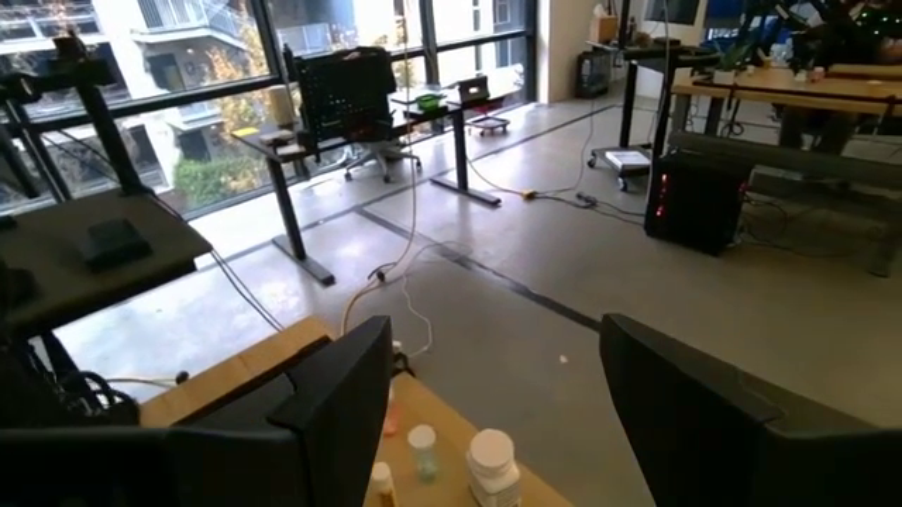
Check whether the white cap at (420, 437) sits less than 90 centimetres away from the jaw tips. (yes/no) Yes.
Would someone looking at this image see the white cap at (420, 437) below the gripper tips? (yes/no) Yes.
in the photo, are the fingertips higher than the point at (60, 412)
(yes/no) Yes.
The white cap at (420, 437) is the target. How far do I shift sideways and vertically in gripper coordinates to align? Left 5.1 centimetres and down 27.2 centimetres.
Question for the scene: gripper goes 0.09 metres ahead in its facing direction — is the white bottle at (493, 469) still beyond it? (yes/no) Yes.
